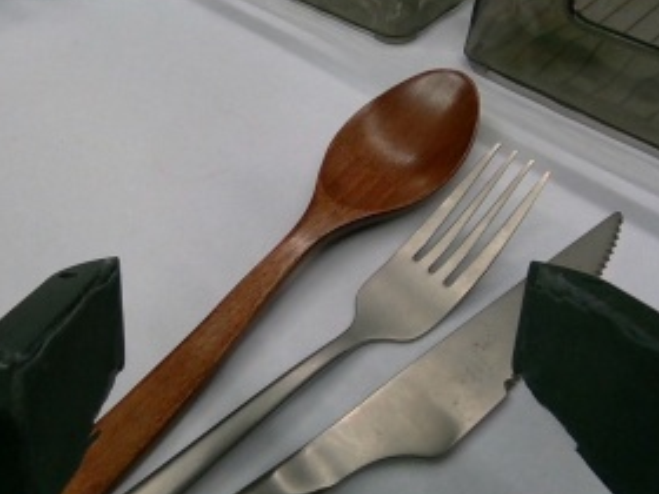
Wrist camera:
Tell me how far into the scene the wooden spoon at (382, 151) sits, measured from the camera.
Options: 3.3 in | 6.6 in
6.6 in
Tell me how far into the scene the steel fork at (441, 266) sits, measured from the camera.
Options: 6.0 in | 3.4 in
6.0 in
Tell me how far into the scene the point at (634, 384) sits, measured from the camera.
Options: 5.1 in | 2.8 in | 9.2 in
2.8 in
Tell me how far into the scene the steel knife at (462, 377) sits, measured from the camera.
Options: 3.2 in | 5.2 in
5.2 in
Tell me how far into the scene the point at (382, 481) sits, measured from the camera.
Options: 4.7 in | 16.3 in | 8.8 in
4.7 in
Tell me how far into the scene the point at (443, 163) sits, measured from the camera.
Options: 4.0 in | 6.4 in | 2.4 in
6.4 in
